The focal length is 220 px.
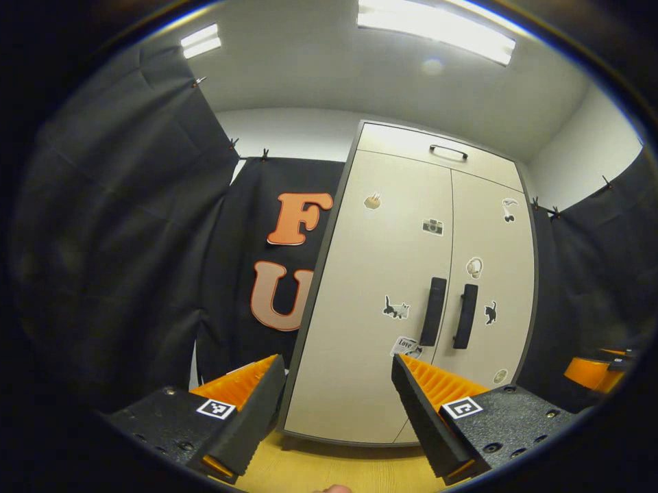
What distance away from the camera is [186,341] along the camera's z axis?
0.783m

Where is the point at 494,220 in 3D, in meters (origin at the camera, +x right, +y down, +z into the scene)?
(0.390, -0.073, 0.408)

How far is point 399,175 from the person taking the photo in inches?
19.32

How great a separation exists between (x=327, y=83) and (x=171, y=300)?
222.2 centimetres

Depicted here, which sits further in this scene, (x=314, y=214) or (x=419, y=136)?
(x=314, y=214)

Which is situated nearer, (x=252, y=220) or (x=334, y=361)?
(x=334, y=361)

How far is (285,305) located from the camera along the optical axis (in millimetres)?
917

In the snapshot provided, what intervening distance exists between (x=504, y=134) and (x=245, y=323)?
2792mm

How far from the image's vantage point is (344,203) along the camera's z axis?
0.475 meters

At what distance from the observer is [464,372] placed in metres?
0.318

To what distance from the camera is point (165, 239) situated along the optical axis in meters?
0.700

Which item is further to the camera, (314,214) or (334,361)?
(314,214)

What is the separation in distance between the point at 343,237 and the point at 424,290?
0.669ft

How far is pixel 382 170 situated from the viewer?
501 mm

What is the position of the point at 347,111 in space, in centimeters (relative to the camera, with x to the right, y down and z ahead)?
(16.2, -154.3, 180.7)

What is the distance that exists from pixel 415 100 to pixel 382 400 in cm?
232.3

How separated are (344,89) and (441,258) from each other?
205.4cm

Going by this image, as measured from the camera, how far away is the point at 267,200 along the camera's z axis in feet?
3.603

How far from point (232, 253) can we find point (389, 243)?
842 mm

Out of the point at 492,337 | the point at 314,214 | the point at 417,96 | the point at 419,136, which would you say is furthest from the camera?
the point at 417,96

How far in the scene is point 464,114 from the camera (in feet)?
4.628

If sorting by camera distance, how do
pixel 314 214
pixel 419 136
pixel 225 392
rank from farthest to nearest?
pixel 314 214 > pixel 419 136 > pixel 225 392

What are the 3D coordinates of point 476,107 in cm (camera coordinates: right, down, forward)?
(133.1, -147.4, 127.1)
